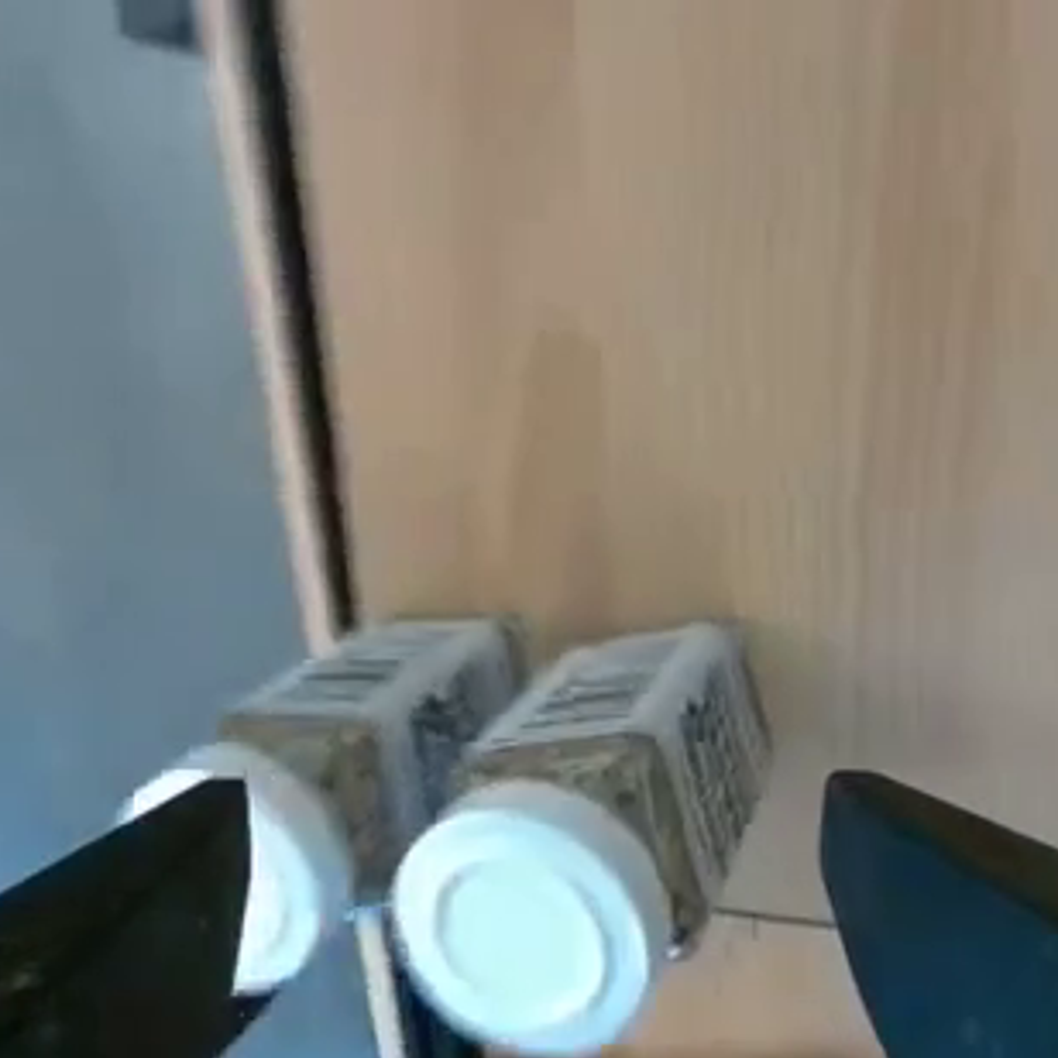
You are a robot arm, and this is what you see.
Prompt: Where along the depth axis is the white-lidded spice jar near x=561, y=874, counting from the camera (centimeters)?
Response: 16.8

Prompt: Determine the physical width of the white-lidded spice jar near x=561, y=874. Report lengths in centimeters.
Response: 5.0

